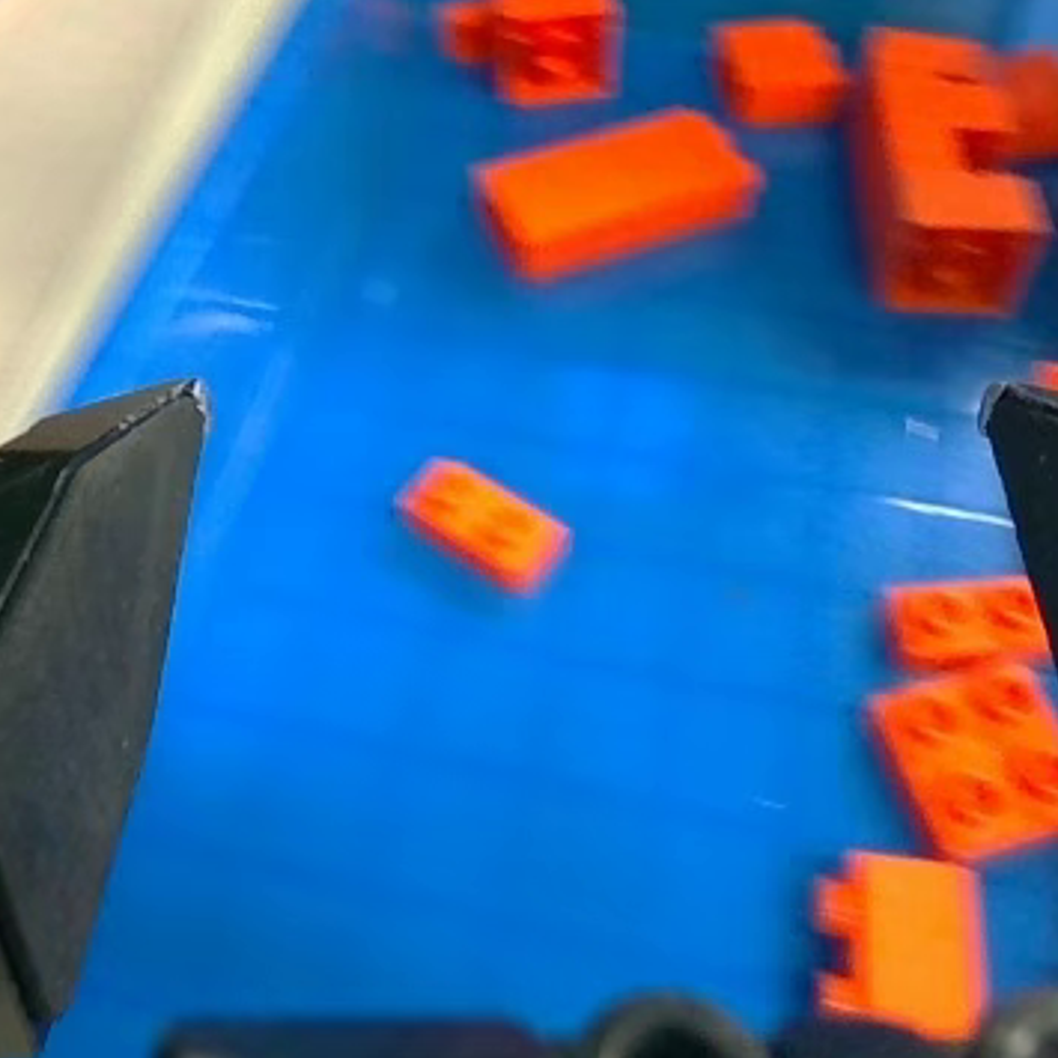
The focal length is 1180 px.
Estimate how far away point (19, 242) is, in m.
0.311
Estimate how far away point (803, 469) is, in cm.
25.5
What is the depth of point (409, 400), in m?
0.268
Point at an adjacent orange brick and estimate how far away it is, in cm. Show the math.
Location: (454, 508)
Opposite edges: (414, 480), (552, 568)
Apparent span = sqrt((552 - 414)^2 + (568 - 480)^2) = 164 px
True span: about 3.5 cm
Distance from the camera = focal length * true span / apparent span = 1180 * 3.5 / 164 = 25.2 cm
